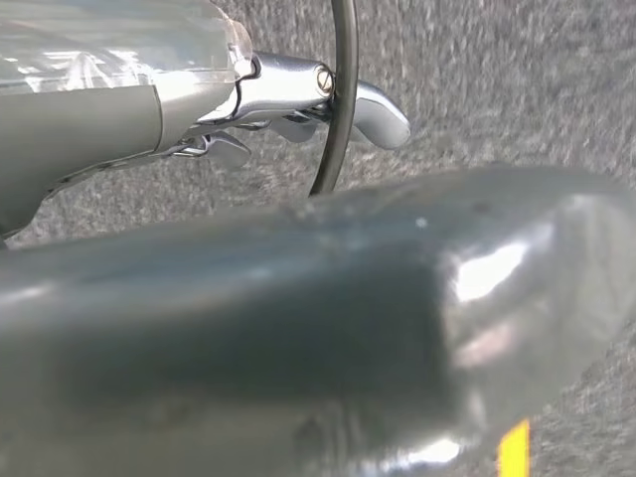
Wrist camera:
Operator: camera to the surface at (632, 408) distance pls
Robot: 74.7 cm
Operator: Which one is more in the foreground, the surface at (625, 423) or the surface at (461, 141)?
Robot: the surface at (461, 141)
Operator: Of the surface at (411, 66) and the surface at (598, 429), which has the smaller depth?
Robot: the surface at (411, 66)
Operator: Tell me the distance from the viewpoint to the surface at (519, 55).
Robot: 61.6 cm
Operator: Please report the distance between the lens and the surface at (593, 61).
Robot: 60.9 cm
